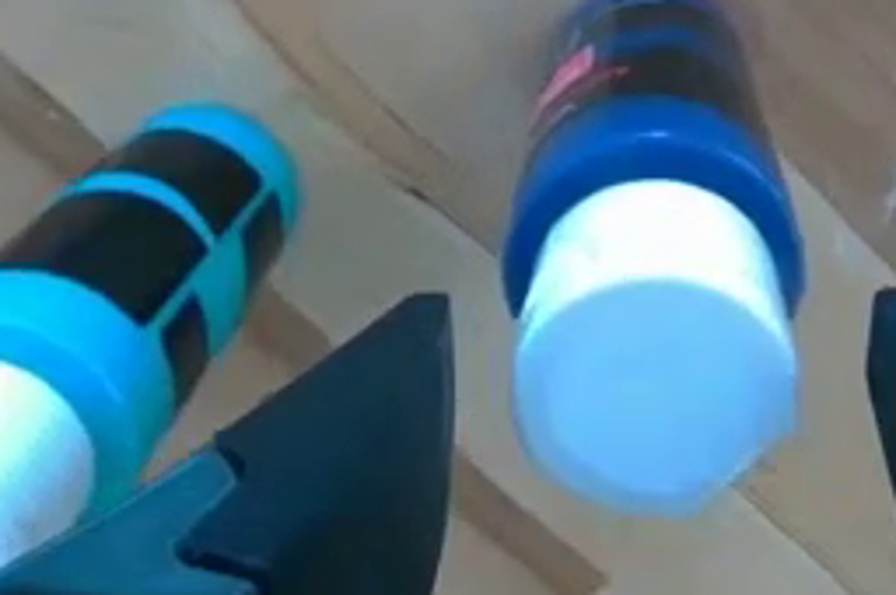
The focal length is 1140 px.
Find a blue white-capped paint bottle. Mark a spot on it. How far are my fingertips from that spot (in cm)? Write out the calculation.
Where the fingertips would meet: pixel (684, 331), depth: about 10.9 cm
Blue white-capped paint bottle: pixel (649, 239), depth: about 10.6 cm
Ahead = object depth - fingertip depth = 10.6 - 10.9 = -0.3 cm
Right of the fingertips: about -0.4 cm
Down from the fingertips: about -0.9 cm
Straight-line distance = sqrt(ahead^2 + right^2 + down^2) = sqrt((-0.3)^2 + (-0.4)^2 + (-0.9)^2) = 1.0 cm
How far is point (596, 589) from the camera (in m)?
0.23
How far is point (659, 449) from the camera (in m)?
0.10
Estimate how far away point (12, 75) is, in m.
0.20
